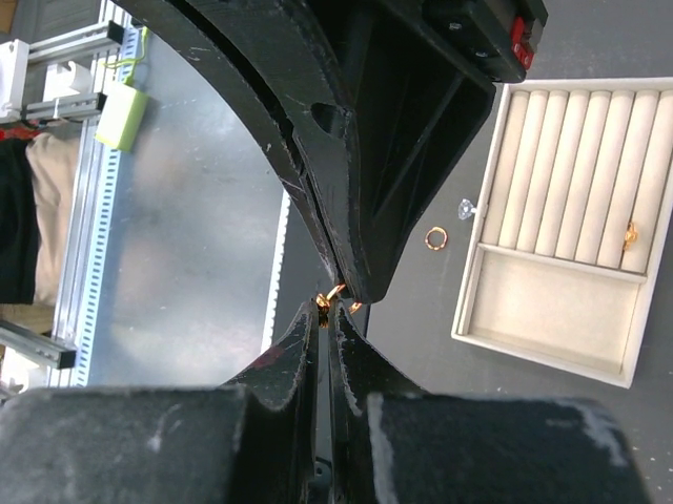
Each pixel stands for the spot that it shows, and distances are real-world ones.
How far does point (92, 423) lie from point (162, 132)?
0.66m

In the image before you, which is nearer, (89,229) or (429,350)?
(429,350)

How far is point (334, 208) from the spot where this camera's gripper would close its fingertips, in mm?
49

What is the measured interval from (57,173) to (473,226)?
885 millimetres

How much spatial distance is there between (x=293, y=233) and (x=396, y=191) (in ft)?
1.17

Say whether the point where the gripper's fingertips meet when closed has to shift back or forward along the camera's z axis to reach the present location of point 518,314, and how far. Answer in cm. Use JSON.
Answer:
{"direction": "forward", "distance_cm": 20.6}

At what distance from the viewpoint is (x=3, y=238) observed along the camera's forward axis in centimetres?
85.1

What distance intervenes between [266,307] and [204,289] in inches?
4.21

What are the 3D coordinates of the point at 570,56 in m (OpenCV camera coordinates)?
(0.203, -0.173, 0.353)

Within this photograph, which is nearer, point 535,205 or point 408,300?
point 535,205

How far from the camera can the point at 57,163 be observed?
86.7 centimetres

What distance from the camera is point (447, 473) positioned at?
3.0cm

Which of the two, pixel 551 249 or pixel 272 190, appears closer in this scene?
pixel 551 249

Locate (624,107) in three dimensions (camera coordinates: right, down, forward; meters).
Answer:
(0.226, -0.117, 0.320)

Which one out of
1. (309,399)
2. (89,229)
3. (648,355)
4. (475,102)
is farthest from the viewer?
(89,229)

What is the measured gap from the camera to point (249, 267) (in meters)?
0.51

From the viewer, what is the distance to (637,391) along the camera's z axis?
1.022 ft

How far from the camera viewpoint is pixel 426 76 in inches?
4.40

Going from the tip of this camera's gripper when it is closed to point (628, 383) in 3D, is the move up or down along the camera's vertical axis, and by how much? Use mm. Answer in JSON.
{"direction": "down", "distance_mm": 72}

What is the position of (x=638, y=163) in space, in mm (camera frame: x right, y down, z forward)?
(234, -72, 315)

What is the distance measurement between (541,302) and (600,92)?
0.18 m

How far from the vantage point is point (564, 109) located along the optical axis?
13.48 inches

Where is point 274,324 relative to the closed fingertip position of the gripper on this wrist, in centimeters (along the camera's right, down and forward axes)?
(-6.8, 6.1, 33.4)

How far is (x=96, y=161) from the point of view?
2.272 feet

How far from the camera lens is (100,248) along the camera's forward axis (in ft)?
2.20

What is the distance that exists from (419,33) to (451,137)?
1.94 inches

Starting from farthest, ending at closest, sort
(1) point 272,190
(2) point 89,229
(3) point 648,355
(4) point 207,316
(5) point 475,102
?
(2) point 89,229, (4) point 207,316, (1) point 272,190, (3) point 648,355, (5) point 475,102
